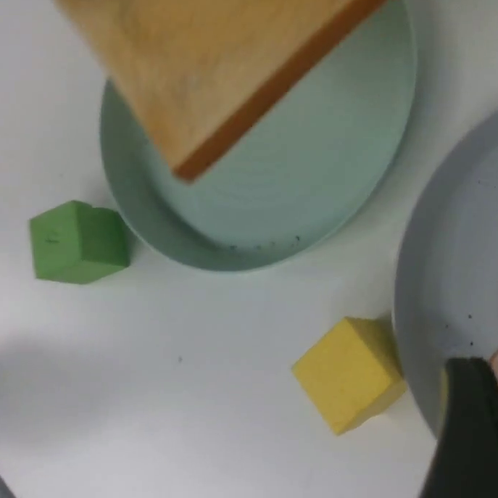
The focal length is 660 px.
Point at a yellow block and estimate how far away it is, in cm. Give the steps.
Location: (349, 373)
Endpoints: (312, 400), (394, 344)
Size in the image = √((394 - 312)² + (400 - 344)²) = 99 px
True size ≈ 4.4 cm
Depth = focal length · true size / size in the image = 660 · 4.4 / 99 = 29.3 cm
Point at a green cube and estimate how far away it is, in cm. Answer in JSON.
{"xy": [78, 230], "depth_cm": 34.8}
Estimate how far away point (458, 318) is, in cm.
29.1
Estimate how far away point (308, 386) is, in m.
0.281
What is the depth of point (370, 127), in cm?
32.3
